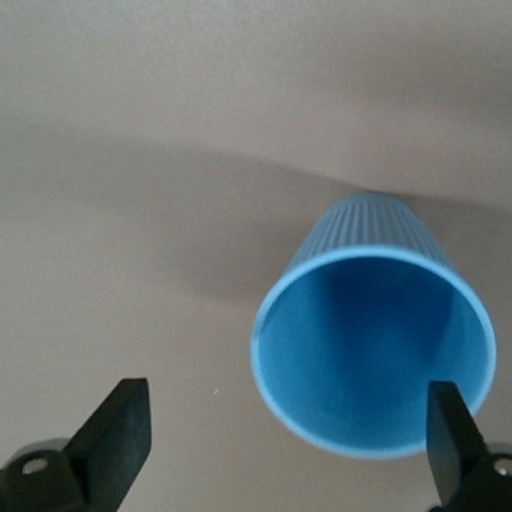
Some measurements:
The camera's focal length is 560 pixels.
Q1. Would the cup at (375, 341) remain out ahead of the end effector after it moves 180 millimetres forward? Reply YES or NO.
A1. NO

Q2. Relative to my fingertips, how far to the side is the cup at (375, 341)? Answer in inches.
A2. About 1.4 inches to the right.

